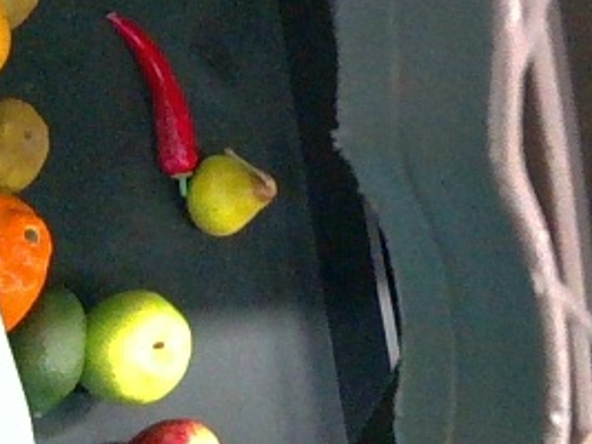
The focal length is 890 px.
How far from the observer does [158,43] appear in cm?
82.6

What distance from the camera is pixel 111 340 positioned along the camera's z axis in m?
0.628

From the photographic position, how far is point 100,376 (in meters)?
0.634

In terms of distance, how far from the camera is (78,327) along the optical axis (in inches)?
24.14

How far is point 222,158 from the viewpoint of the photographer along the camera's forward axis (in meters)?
0.797

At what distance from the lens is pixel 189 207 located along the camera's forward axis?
796 mm

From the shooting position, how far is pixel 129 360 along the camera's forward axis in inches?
24.89

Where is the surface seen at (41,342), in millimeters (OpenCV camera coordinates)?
(-157, 74, 588)

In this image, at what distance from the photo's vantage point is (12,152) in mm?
604

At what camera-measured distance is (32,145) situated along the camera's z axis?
0.615m
